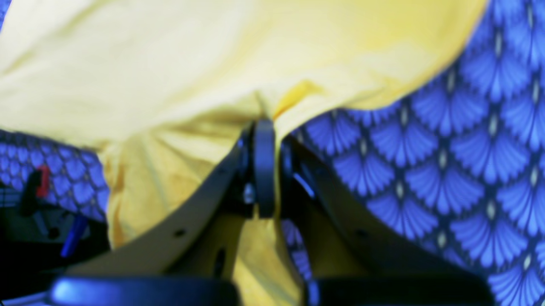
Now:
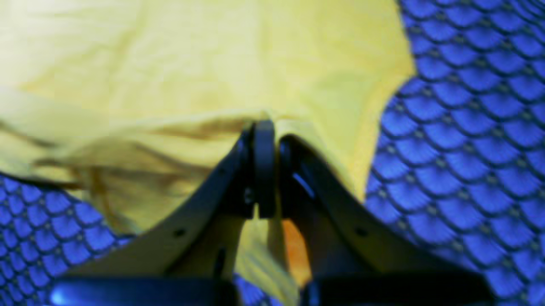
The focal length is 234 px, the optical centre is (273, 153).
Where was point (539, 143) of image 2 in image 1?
out of view
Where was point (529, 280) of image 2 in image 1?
out of view
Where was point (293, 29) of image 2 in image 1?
out of view
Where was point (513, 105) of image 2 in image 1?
out of view
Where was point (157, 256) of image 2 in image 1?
on the gripper
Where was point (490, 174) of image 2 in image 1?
out of view
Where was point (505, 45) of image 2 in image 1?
out of view
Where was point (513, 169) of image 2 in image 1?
out of view
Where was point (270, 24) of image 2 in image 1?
out of view
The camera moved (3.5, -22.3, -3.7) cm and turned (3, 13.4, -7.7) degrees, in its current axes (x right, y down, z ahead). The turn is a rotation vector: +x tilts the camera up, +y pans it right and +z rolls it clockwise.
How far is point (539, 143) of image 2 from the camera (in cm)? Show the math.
In image 1: out of view, so can't triangulate
Depth by eye ≈ 19.1 cm
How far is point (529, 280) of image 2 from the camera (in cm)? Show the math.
In image 1: out of view, so can't triangulate
Depth by eye ≈ 17.3 cm
